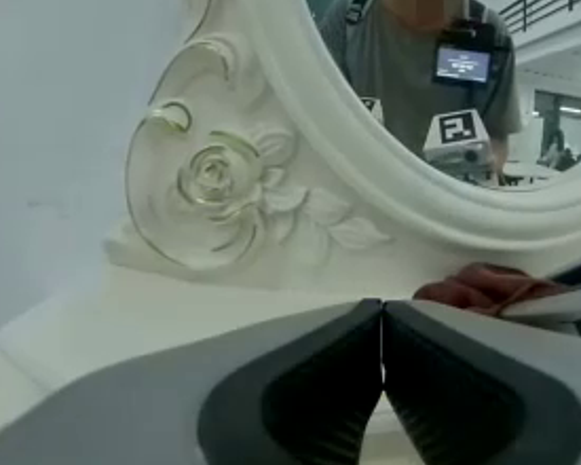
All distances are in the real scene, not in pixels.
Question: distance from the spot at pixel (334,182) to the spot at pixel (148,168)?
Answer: I'd say 14.1 cm.

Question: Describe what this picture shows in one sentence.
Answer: Dark gripper fingertips point toward an ornate white mirror frame with a carved flower, with a reddish-brown cloth to the right and a person reflected in the glass.

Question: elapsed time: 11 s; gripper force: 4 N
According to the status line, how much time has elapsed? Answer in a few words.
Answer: 11 seconds

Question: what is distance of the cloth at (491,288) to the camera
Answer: It's 20.1 cm away.

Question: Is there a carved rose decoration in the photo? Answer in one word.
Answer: Yes

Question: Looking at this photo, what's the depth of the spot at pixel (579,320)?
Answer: I'd estimate 13.4 cm.

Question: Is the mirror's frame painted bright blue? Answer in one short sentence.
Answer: No, the frame is white.

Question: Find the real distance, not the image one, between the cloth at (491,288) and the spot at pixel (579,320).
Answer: It comes to 7.0 cm.

